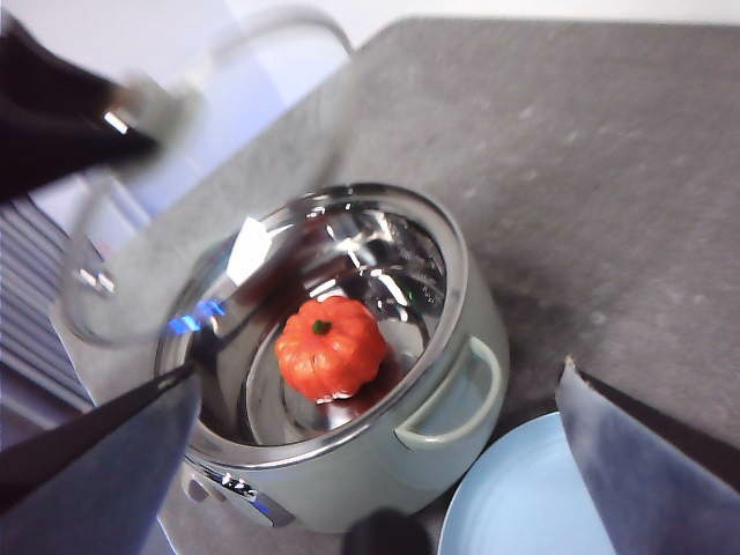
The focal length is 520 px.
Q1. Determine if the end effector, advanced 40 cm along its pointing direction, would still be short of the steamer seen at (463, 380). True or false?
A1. False.

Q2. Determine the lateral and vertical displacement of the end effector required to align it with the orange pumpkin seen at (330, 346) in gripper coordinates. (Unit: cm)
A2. Left: 3.4 cm, down: 10.8 cm.

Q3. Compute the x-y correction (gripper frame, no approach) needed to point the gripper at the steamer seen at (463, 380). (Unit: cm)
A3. Right: 5.0 cm, down: 9.6 cm.

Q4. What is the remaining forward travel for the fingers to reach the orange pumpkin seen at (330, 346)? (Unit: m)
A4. 0.212 m.

